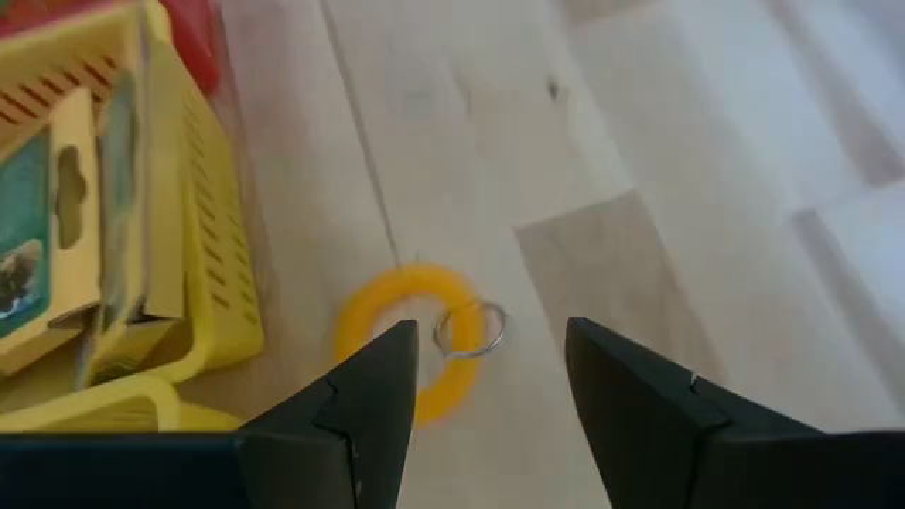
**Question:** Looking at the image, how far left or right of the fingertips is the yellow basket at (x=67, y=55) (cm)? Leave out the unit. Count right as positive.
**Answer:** -12.8

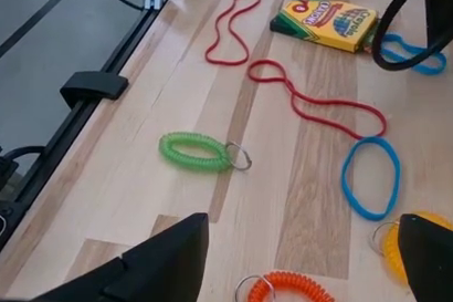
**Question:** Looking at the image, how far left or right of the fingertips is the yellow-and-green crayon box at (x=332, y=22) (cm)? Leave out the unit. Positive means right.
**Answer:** 5.3

